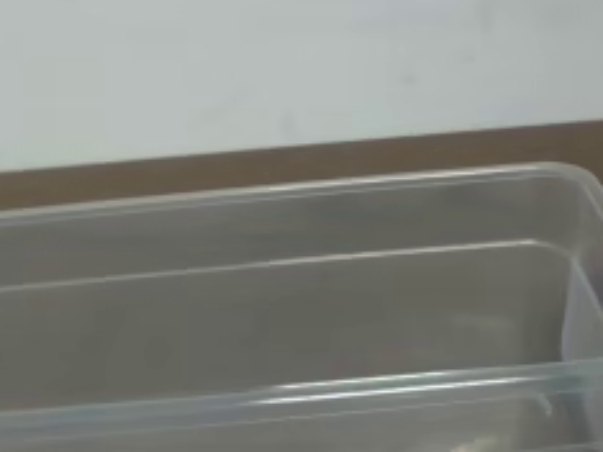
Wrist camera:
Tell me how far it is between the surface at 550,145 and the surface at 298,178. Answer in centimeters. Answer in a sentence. Measured point to point, the surface at 550,145 and the surface at 298,178 are 17.5 centimeters apart.
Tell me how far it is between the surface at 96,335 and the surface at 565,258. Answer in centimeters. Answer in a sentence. Measured point to point, the surface at 96,335 and the surface at 565,258 are 20.0 centimeters apart.
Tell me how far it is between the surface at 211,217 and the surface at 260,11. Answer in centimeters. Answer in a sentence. Measured point to point, the surface at 211,217 and the surface at 260,11 are 28.0 centimeters apart.
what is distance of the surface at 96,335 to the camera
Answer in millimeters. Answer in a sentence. The camera is separated from the surface at 96,335 by 364 millimeters.
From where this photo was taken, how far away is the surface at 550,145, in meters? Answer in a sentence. From the lens, the surface at 550,145 is about 0.573 meters away.
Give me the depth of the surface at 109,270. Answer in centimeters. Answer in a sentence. The surface at 109,270 sits 35.0 centimeters from the camera.
